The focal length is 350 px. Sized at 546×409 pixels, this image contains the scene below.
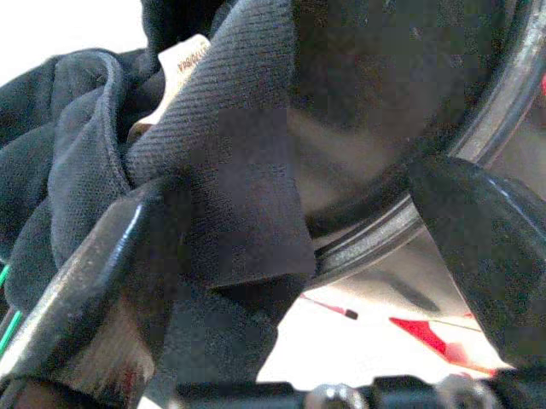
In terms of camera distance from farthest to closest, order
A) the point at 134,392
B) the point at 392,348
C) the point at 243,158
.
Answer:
the point at 392,348 → the point at 243,158 → the point at 134,392

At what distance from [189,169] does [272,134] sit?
26mm

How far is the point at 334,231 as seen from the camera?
0.501ft

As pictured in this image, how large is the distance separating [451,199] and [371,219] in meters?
0.05

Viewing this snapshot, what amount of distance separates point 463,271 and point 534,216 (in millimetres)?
23

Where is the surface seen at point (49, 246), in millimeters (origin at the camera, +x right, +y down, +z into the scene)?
(-71, 15, 108)

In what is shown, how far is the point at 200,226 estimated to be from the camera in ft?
0.35

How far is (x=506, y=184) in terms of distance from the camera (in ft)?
0.23

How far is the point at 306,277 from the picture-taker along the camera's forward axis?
0.444 feet

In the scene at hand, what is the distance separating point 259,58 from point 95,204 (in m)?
0.06

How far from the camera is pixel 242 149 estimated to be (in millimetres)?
99

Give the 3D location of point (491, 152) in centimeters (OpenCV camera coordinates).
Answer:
(7.2, -1.5, 11.3)

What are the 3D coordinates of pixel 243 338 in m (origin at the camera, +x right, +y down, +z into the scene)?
(-0.010, 0.047, 0.115)

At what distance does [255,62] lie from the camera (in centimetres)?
8.6

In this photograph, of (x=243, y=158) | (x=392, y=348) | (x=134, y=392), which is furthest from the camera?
(x=392, y=348)

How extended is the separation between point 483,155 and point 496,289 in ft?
0.20

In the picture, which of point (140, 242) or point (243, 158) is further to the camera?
point (243, 158)

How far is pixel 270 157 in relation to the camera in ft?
0.34

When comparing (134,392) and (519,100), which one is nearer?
(134,392)

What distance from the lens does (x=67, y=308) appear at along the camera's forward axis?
53 millimetres

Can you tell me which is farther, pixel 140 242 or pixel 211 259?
pixel 211 259

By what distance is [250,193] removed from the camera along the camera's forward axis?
108 mm

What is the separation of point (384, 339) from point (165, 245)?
2.805ft
